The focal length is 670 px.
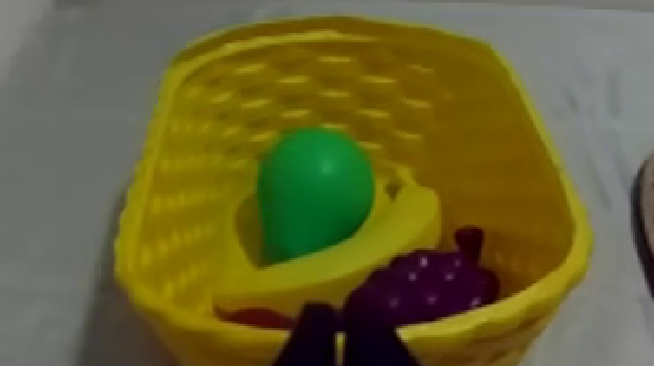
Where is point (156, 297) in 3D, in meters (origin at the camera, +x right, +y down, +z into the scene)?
(-0.060, 0.041, 0.231)

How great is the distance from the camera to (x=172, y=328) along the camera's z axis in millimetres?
227

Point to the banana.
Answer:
[410, 222]

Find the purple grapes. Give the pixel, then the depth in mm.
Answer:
[422, 287], 292 mm

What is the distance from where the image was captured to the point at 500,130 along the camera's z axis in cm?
34.2

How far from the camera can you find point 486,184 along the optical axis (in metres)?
0.353

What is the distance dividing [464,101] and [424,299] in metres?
0.136

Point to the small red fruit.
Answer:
(257,321)

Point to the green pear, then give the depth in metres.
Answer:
(314, 193), 0.345 metres

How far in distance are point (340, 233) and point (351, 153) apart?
0.043 metres

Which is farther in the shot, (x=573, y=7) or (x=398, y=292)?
(x=573, y=7)

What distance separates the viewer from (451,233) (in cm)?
38.3

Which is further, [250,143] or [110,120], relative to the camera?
[110,120]

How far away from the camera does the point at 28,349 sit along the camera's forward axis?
345 mm

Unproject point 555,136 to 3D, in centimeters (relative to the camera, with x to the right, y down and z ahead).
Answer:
(17.4, -3.5, 49.1)

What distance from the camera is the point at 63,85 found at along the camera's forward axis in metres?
0.571

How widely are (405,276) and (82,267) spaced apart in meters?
0.210

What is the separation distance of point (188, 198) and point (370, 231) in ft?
0.312

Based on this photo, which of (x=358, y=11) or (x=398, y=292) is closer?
(x=398, y=292)

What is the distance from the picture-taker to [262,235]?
366mm

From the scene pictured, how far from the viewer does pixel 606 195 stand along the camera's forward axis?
435 mm
